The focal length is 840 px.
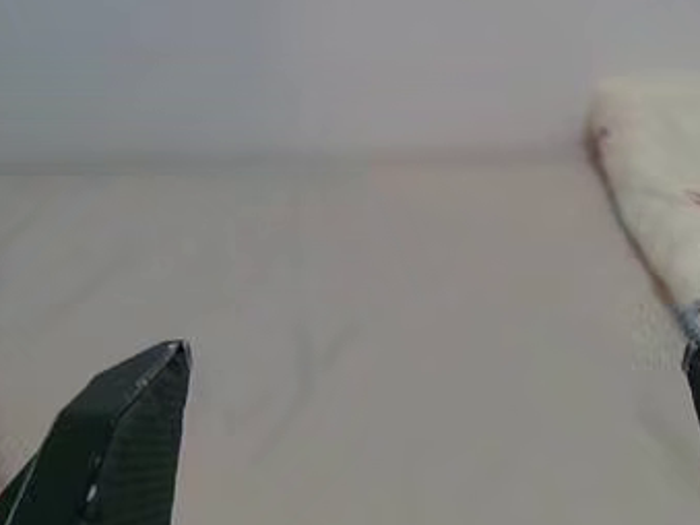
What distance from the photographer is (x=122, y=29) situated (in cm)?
92.4

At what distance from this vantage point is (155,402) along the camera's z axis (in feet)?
0.317

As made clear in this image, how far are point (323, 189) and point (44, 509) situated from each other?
0.900 metres

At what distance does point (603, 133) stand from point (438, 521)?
1.830ft

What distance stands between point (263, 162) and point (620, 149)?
41.6 centimetres

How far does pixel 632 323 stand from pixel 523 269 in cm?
12.2

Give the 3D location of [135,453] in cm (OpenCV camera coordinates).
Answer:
(-2.2, 2.0, 8.8)

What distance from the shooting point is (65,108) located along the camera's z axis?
971 mm

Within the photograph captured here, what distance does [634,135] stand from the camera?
93.2 centimetres

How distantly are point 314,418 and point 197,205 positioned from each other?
0.357 meters

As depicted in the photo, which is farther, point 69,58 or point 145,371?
point 69,58

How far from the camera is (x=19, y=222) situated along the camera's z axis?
917mm

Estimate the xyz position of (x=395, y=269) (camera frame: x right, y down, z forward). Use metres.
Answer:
(0.046, 0.007, 0.839)

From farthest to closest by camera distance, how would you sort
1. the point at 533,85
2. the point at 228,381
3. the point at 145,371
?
1. the point at 533,85
2. the point at 228,381
3. the point at 145,371

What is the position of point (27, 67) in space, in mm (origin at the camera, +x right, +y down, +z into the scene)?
(-359, -218, 943)

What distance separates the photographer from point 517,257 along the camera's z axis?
85.1cm

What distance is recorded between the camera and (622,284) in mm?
812

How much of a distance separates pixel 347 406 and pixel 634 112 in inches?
20.28

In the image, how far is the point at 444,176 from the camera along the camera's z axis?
3.236 ft

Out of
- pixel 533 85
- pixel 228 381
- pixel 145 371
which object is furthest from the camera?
pixel 533 85

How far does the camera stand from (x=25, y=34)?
3.027ft
